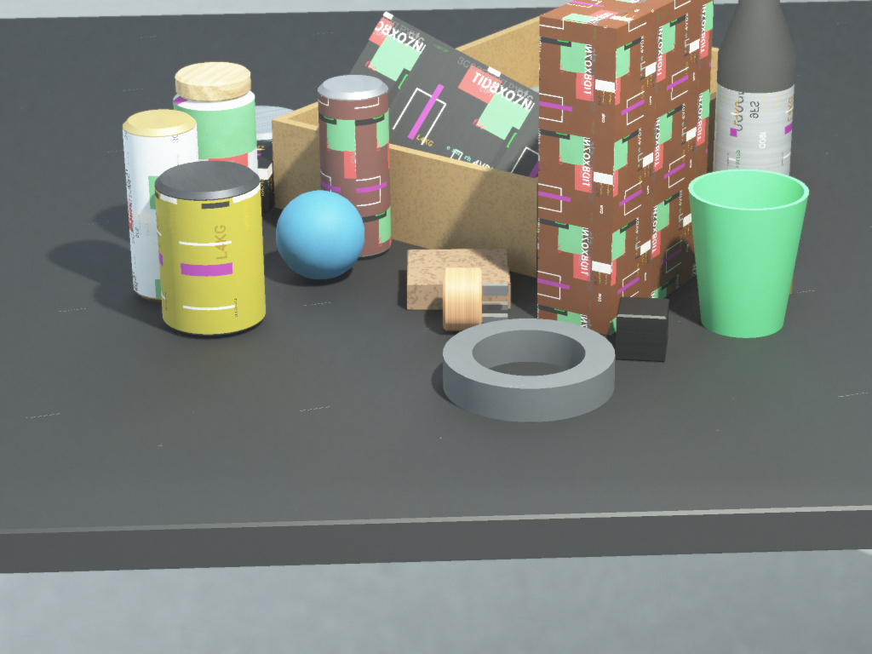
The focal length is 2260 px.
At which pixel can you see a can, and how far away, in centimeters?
(210, 249), 157.0 centimeters

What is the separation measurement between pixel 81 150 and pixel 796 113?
644 millimetres

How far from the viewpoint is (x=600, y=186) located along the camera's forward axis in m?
1.557

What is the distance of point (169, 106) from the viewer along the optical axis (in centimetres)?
209.4

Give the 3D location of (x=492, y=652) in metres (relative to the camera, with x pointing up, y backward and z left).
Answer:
(-0.388, -2.691, -0.067)

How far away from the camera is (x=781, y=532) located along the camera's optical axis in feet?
4.472

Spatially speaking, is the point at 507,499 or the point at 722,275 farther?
the point at 722,275

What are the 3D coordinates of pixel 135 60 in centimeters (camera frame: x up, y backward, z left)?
(26.2, -222.9, 29.6)

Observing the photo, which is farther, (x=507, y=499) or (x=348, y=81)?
(x=348, y=81)

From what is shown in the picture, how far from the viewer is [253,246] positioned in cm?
158.8

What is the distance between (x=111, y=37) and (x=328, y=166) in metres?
0.667

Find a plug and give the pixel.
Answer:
(468, 299)

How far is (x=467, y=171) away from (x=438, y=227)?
0.191 feet

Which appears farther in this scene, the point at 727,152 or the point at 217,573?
the point at 217,573

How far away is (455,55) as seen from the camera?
1.765 meters

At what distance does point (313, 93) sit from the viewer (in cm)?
212.6

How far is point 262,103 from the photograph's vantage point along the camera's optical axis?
6.885 ft

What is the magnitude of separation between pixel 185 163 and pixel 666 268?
0.357 m

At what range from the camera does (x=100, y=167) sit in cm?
193.9
